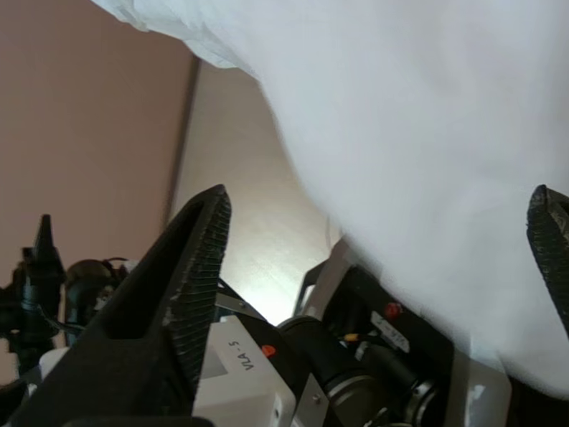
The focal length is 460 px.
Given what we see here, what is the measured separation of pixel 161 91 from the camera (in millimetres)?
2333

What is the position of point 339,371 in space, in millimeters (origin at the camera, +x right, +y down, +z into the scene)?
(76, 218, 634)

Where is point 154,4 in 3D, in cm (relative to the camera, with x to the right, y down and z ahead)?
(-24.3, -39.7, 92.3)

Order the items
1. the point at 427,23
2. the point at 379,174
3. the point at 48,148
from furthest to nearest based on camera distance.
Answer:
the point at 48,148, the point at 379,174, the point at 427,23

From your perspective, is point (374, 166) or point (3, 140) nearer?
point (374, 166)

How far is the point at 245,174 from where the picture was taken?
1.818 m

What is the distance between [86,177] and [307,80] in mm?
2074

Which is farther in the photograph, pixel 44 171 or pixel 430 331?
pixel 44 171

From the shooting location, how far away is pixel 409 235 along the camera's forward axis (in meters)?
0.283

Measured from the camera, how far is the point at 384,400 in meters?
0.625

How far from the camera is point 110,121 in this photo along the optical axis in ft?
7.238

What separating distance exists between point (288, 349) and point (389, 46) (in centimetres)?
48.6

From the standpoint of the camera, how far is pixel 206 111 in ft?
7.035

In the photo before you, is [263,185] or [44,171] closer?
[263,185]

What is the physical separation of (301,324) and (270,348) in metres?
0.109

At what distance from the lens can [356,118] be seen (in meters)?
0.289

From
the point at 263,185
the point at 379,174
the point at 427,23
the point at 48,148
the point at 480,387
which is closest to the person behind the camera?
the point at 427,23

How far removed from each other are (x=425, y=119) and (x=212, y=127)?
6.238 feet

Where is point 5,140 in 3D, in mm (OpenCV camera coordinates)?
(-1063, -281, 1935)

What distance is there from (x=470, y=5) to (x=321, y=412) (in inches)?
18.42

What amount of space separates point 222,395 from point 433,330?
0.335 metres

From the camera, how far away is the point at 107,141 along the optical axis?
2.219 metres

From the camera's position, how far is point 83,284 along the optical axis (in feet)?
2.676
